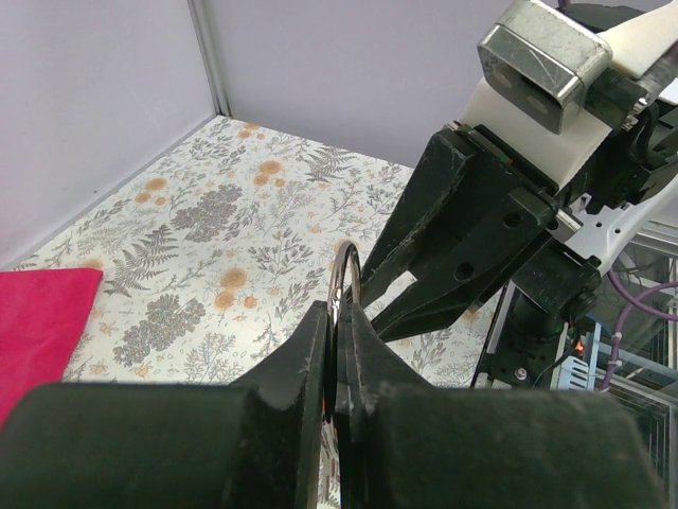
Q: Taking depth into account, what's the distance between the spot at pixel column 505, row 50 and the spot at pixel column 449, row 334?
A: About 45.5 cm
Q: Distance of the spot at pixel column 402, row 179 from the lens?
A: About 78.1 cm
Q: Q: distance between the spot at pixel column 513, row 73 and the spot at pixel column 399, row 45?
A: About 63.3 cm
